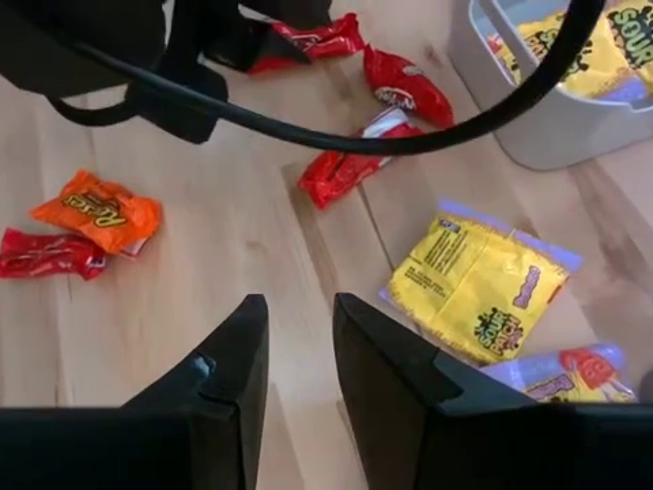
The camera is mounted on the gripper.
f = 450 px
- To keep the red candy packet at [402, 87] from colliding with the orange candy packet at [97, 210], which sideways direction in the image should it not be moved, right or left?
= left
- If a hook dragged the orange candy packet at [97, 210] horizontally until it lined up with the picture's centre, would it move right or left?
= right
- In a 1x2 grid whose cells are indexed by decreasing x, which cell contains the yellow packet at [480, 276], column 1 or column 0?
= column 0
